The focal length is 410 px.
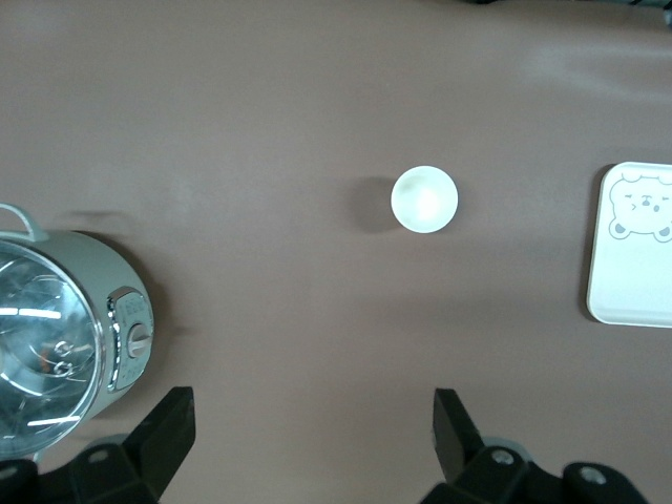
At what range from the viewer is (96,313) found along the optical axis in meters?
0.43

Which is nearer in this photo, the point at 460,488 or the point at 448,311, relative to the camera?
the point at 460,488

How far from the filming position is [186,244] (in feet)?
1.82

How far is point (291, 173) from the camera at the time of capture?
0.55 m

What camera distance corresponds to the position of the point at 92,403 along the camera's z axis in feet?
1.44

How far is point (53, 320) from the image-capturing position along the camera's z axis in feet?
1.68

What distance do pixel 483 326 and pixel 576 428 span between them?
205mm

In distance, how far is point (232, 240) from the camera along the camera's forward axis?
1.821 ft

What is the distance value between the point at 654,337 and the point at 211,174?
65.7cm

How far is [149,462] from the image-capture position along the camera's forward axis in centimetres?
11.8

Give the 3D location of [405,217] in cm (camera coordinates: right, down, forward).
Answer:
(7.8, -4.6, 48.1)

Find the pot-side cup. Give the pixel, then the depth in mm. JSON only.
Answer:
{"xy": [424, 198], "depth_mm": 485}

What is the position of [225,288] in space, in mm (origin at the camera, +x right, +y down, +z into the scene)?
(-157, 44, 560)

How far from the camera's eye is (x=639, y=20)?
53.5cm

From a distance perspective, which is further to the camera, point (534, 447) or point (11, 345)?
point (534, 447)

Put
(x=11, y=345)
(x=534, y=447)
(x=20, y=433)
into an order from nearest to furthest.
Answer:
1. (x=20, y=433)
2. (x=11, y=345)
3. (x=534, y=447)

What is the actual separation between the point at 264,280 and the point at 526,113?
0.42m

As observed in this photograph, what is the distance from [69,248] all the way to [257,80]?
1.020ft
